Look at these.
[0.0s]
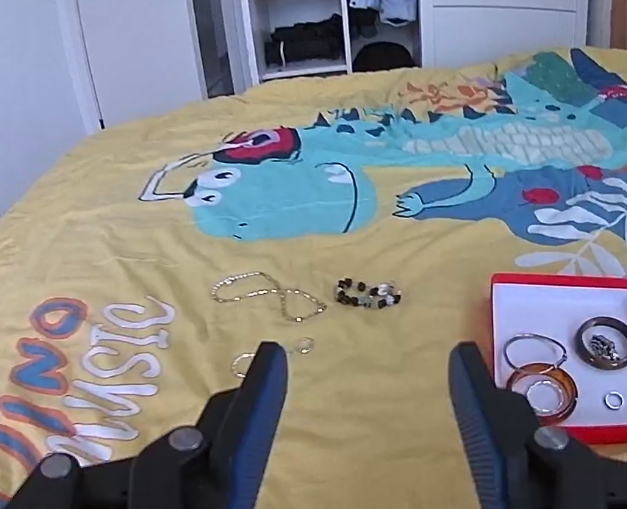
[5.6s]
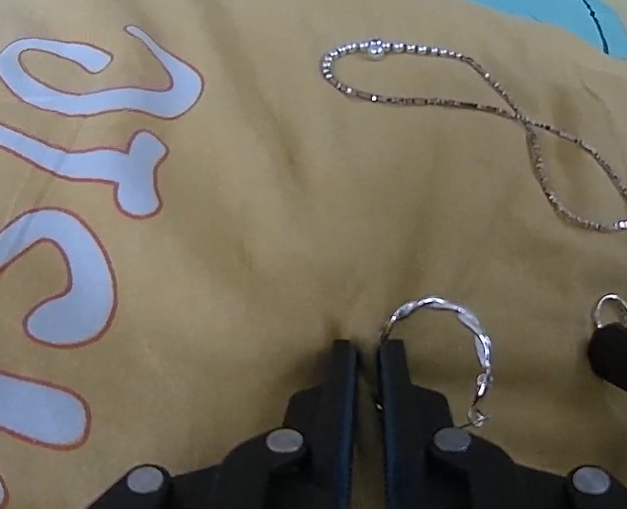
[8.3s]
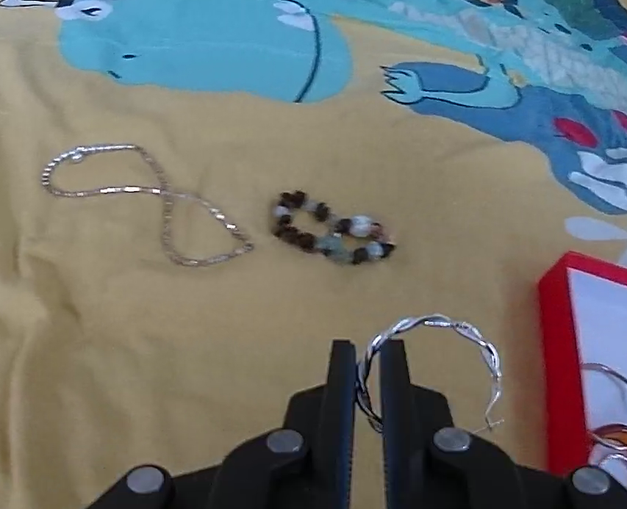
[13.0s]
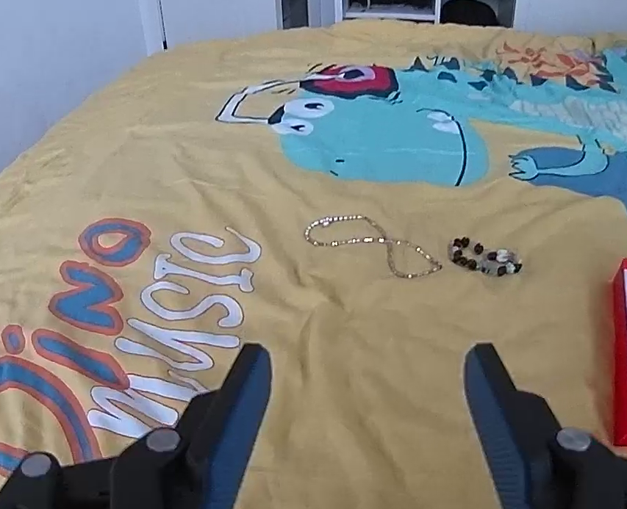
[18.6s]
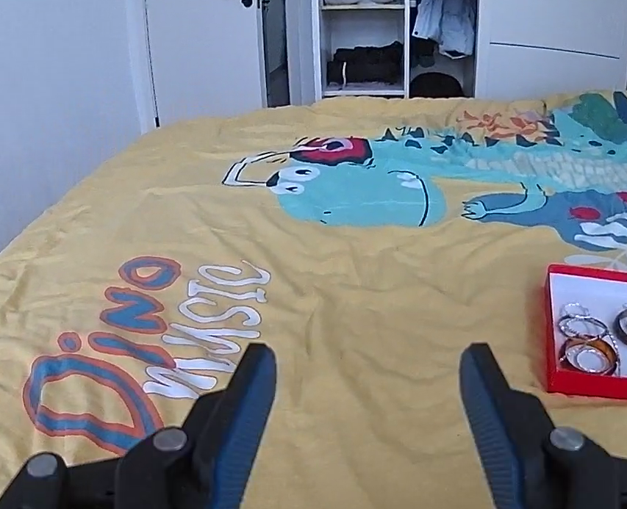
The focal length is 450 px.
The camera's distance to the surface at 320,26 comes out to 164.9 cm.
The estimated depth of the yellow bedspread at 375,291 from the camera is 61.0 cm.
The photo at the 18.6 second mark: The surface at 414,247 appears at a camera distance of 68.8 cm.
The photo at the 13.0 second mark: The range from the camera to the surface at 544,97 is 77.5 cm.
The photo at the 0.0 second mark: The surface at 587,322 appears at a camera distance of 43.9 cm.
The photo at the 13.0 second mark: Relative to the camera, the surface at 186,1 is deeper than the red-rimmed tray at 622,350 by 164.9 cm.
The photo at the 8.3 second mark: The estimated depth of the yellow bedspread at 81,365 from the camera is 20.5 cm.
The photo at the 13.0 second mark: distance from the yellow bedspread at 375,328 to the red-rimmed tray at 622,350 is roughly 23.4 cm
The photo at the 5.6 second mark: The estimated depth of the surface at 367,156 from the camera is 16.0 cm.
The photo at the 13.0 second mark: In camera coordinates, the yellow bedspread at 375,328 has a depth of 41.5 cm.
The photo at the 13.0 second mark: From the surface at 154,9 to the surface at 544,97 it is 214.8 cm.
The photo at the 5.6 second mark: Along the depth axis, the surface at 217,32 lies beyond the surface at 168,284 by 6.9 cm.
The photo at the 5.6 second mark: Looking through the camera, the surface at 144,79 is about 16.4 cm away.
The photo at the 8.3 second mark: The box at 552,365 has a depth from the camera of 24.1 cm.
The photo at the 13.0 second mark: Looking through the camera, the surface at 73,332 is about 41.4 cm away.
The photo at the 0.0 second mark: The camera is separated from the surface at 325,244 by 64.3 cm.
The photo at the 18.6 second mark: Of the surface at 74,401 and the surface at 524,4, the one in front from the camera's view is the surface at 74,401.
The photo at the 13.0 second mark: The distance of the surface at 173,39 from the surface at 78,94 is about 68.1 cm.
